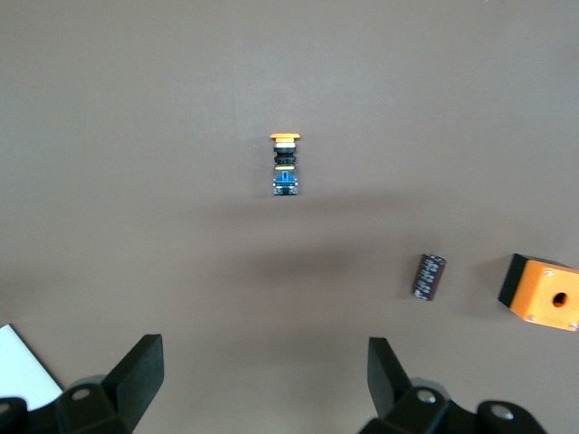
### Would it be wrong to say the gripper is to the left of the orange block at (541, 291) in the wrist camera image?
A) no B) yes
A) no

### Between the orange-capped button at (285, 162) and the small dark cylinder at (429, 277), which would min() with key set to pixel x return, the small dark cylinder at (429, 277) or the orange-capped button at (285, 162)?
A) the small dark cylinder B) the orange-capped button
B) the orange-capped button

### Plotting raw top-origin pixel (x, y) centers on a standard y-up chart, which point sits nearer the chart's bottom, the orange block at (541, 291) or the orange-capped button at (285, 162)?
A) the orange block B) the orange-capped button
B) the orange-capped button

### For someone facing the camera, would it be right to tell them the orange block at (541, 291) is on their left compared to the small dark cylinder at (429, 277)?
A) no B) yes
B) yes

